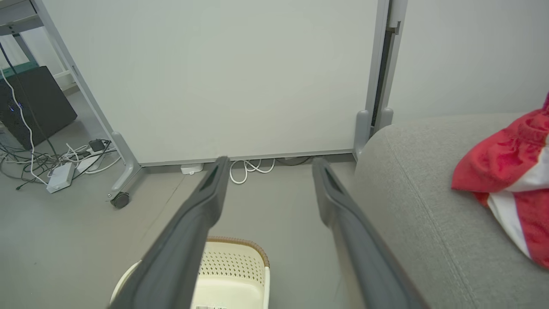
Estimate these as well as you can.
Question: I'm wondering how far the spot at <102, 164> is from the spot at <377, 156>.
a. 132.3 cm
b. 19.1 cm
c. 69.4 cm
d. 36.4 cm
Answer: a. 132.3 cm

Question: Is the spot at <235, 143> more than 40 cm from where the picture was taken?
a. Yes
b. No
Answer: a. Yes

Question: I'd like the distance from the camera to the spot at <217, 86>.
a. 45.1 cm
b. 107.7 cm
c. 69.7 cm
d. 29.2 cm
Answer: c. 69.7 cm

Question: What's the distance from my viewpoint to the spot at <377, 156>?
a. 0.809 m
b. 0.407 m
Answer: b. 0.407 m

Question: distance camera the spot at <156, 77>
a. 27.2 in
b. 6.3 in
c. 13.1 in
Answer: a. 27.2 in

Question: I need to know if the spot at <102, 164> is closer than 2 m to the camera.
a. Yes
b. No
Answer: a. Yes

